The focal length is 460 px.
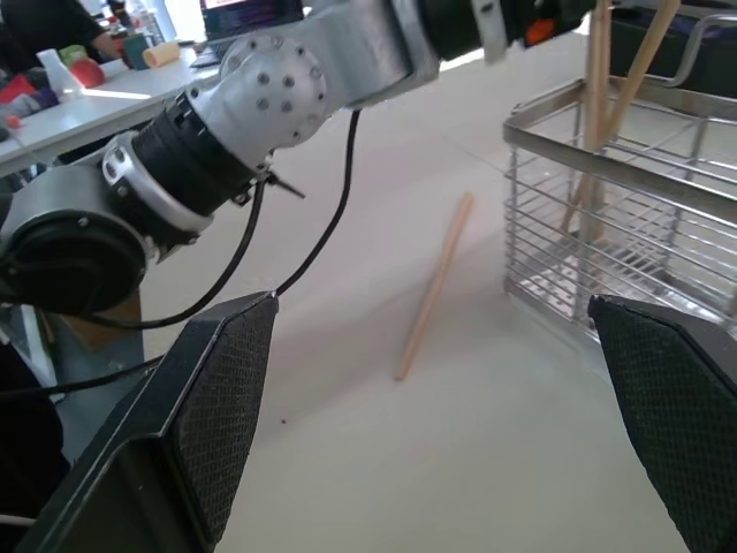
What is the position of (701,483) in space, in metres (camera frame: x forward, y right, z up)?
(0.067, 0.051, -0.031)

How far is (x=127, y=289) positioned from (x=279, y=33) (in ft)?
0.512

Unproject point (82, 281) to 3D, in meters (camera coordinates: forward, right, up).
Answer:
(0.231, -0.143, -0.004)

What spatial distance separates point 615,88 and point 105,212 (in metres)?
0.281

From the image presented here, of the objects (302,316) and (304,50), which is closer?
(304,50)

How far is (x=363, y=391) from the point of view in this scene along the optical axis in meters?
0.305

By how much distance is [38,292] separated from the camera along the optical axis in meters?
0.227

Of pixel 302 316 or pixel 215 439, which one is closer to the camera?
pixel 215 439

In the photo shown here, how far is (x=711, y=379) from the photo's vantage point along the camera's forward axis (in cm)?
6.6

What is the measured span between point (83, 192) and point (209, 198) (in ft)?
0.199

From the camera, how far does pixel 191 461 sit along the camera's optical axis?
62 millimetres

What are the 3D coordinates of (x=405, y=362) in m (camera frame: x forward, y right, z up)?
(0.316, 0.030, -0.061)

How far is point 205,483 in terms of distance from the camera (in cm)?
6.5

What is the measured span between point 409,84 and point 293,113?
64mm

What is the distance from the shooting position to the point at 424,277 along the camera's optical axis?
380 millimetres

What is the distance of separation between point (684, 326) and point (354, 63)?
0.200 meters

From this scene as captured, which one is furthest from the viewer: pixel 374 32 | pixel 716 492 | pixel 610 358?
pixel 374 32

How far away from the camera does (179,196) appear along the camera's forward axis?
244mm

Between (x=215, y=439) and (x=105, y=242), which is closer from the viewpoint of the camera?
(x=215, y=439)

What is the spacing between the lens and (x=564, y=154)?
8.81 inches

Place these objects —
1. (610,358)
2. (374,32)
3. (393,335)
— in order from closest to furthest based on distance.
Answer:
(610,358) → (374,32) → (393,335)

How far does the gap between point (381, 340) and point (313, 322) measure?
0.060m

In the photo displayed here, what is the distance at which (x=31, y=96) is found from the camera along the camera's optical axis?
1.194 m
